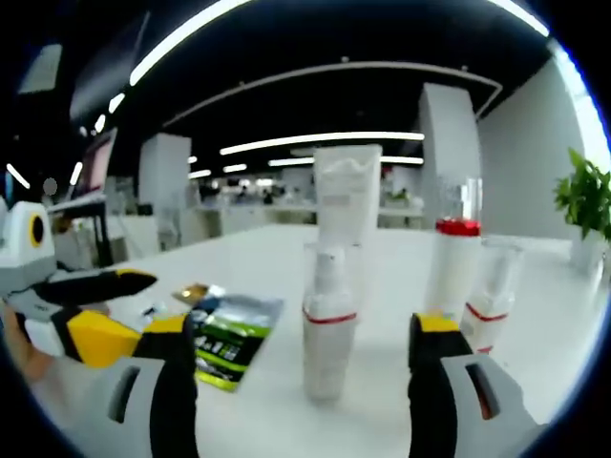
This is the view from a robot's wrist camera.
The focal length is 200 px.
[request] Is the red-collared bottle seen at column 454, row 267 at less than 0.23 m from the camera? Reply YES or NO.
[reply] YES
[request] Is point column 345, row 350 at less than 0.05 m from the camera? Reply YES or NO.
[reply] NO
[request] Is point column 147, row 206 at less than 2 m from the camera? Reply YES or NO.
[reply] NO
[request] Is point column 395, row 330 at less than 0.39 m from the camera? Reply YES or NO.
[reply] YES
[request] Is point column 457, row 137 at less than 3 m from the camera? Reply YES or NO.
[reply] YES
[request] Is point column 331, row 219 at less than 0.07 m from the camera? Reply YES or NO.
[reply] NO
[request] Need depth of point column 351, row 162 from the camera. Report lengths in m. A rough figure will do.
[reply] 0.15 m
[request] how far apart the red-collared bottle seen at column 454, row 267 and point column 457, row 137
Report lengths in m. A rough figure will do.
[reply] 2.83 m
